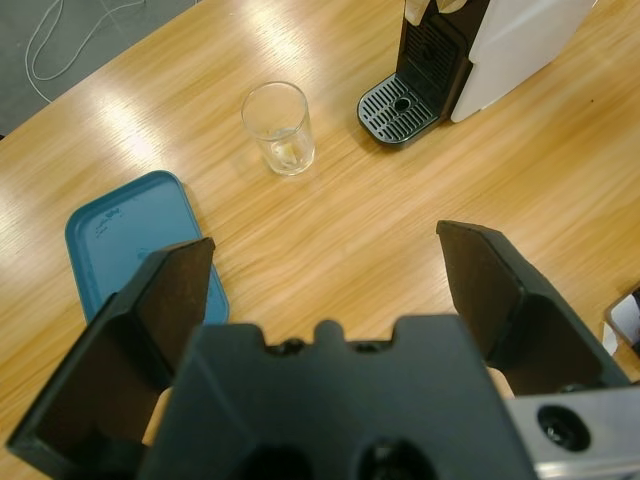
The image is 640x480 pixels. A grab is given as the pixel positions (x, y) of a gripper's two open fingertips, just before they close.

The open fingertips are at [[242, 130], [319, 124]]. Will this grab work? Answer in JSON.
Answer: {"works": true}

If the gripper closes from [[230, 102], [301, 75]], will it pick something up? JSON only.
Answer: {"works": false, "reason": "misses"}

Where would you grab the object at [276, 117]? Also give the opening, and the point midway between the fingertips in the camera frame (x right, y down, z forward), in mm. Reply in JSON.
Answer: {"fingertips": [[243, 138], [316, 109]], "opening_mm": 90, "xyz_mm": [-54, -155, 341]}

